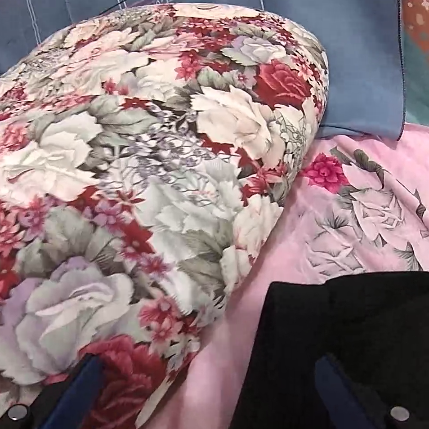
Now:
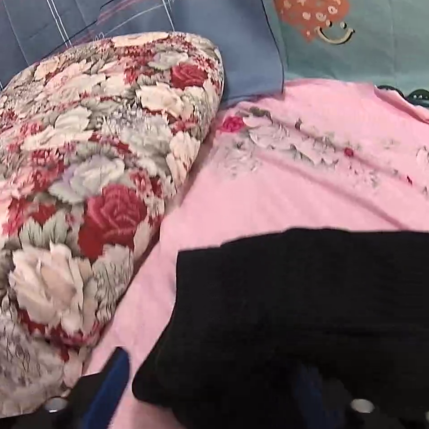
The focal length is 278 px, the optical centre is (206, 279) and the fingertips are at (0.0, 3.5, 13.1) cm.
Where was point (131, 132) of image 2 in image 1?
[163, 196]
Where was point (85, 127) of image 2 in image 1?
[81, 161]
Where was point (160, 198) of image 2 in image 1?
[197, 338]
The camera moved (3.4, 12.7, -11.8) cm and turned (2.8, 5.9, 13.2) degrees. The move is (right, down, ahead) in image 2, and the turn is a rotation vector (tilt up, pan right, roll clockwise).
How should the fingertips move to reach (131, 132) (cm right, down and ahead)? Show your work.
In image 1: (163, 196)
Lens distortion: too large to triangulate
Estimated depth ≈ 25.6 cm
Right of the camera ≈ -7.9 cm
Down from the camera ≈ -15.5 cm
From the fingertips = (right, down, depth) − fingertips = (-7.9, -15.5, 25.6) − (0.0, 3.5, 13.1) = (-7.9, -19.0, 12.5) cm
Between the fingers? no
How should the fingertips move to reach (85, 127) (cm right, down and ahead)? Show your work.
In image 1: (81, 161)
Lens distortion: too large to triangulate
Estimated depth ≈ 24.7 cm
Right of the camera ≈ -13.2 cm
Down from the camera ≈ -16.5 cm
From the fingertips = (right, down, depth) − fingertips = (-13.2, -16.5, 24.7) − (0.0, 3.5, 13.1) = (-13.2, -20.0, 11.6) cm
Between the fingers? no
